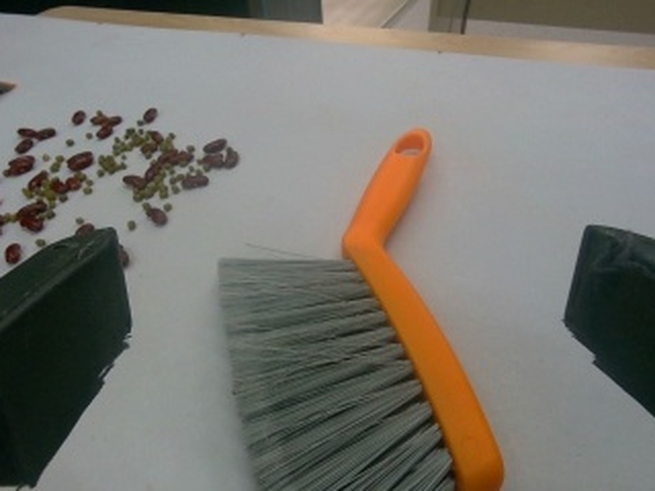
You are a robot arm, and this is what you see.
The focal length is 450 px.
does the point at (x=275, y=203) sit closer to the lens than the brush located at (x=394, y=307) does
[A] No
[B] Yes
A
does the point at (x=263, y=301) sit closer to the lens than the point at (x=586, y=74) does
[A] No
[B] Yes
B
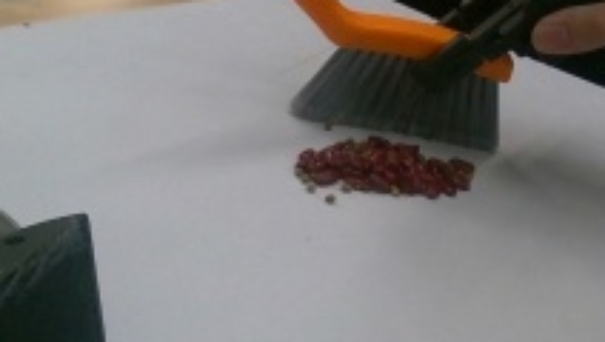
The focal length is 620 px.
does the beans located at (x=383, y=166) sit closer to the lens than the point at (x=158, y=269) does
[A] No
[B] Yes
A
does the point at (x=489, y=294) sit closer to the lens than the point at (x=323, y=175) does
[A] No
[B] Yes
B
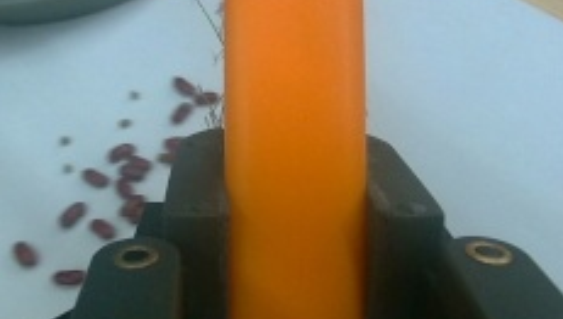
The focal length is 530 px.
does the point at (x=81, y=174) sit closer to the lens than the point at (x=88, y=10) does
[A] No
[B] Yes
B
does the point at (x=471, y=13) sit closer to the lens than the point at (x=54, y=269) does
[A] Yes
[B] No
B
